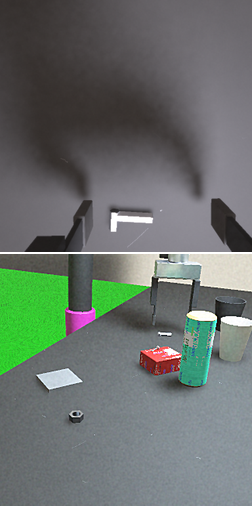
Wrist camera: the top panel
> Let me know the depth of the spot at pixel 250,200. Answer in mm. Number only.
179
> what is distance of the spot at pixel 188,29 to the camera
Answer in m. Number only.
0.172
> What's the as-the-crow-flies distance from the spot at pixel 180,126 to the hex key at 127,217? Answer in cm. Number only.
8.6
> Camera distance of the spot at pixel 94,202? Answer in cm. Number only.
18.7
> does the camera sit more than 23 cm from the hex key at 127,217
no
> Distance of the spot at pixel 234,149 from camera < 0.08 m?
no
